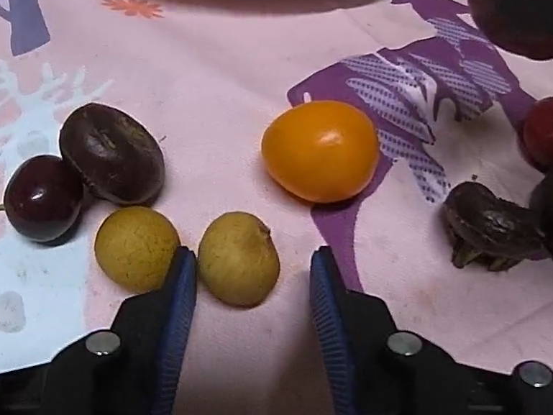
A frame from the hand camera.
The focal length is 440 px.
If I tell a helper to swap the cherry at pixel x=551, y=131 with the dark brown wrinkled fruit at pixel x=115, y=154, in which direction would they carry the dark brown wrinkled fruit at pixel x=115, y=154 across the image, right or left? right
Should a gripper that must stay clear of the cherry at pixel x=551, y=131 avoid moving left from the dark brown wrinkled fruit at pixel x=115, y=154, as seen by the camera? no
